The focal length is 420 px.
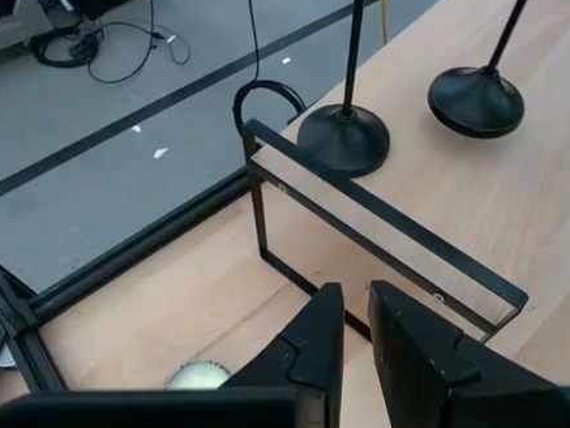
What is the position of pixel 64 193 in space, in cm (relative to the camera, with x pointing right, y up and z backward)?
(-79.9, 7.3, -158.7)

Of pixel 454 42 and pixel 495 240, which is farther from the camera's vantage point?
pixel 454 42

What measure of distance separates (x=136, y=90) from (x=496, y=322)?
1.905 m

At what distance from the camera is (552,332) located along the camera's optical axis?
372mm

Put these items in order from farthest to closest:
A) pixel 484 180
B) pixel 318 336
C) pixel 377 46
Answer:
pixel 377 46, pixel 484 180, pixel 318 336

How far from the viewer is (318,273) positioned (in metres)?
0.418

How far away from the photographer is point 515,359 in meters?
0.361

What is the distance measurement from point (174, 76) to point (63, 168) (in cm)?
62.0

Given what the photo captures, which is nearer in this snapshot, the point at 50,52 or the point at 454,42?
the point at 454,42

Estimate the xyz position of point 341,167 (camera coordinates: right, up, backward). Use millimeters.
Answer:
(39, 32, -292)

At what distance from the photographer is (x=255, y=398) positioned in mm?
35

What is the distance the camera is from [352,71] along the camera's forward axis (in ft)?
0.861

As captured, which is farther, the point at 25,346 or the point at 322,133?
the point at 25,346

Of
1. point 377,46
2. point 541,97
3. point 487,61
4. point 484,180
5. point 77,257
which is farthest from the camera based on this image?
point 377,46

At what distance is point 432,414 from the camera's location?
0.206 ft

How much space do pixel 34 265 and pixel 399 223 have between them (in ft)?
4.919

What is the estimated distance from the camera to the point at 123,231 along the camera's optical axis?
1482mm

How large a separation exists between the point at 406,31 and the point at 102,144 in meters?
1.566

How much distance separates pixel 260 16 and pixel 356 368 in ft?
6.967

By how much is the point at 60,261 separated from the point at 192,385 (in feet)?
4.207

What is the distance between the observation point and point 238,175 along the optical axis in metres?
0.466

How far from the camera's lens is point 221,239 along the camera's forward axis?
0.444 m

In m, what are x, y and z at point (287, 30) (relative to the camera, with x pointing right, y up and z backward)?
(0.016, 0.894, -2.077)
